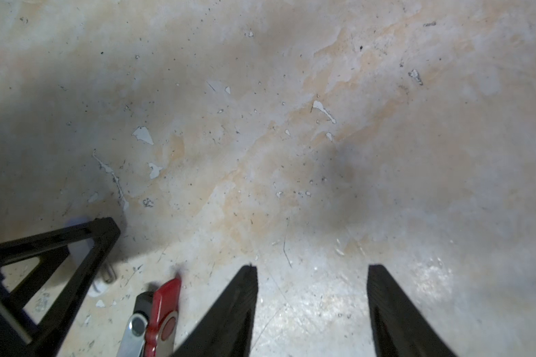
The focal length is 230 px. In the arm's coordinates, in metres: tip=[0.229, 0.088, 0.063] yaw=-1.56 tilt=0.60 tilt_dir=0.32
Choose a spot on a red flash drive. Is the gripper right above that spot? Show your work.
Red flash drive: pixel (165, 312)
Where the gripper would land: (318, 241)
Gap right in the image ≈ -0.102 m
Gap up in the image ≈ -0.046 m
Image right, in the arm's axes = (cos(yaw), sin(yaw)) = (cos(-1.56), sin(-1.56)) = (0.011, -1.000)
Image up, in the arm's axes = (-sin(yaw), cos(yaw)) = (1.000, 0.011)
Move = gap right × image right + gap up × image up = -0.102 × (0.011, -1.000) + (-0.046) × (1.000, 0.011) = (-0.047, 0.101) m
Goal = tip + move = (0.229, 0.088) + (-0.047, 0.101) = (0.182, 0.189) m
Distance to move = √((-0.047)² + 0.101²) = 0.111 m
Lined up (within 0.02 m)? 0.111 ≥ 0.02, so no
